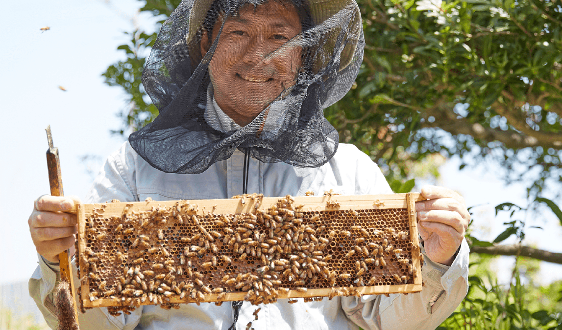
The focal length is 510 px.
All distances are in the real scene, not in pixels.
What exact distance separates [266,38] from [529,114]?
3.29 m

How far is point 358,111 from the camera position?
3.83 metres

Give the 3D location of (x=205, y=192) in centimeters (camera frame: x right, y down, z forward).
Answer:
(-34, 12, 225)

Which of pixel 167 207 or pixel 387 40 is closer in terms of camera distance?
pixel 167 207

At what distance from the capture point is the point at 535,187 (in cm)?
536

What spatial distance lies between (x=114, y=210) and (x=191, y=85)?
699 mm

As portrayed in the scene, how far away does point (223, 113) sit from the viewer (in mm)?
2278

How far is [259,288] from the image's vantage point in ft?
5.70

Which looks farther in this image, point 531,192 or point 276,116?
point 531,192

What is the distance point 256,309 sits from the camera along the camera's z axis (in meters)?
2.02

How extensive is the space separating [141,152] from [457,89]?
2.14 metres

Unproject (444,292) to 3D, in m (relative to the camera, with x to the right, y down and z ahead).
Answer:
(0.64, 0.50, 2.03)

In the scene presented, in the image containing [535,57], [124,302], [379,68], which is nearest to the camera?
[124,302]

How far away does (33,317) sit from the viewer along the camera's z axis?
604cm

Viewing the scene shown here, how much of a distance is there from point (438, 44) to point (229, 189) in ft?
5.60

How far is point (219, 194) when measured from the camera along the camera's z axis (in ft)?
7.45

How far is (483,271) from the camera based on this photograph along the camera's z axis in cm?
417

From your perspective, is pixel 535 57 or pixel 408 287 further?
pixel 535 57

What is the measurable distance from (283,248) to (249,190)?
518 millimetres

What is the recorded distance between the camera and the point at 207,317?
2.05m

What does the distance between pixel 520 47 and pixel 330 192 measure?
2145mm

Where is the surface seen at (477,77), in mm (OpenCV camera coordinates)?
(1264, -565, 3310)

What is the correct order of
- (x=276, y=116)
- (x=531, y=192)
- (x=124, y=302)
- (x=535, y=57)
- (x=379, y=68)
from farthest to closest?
(x=531, y=192) > (x=379, y=68) > (x=535, y=57) > (x=276, y=116) > (x=124, y=302)
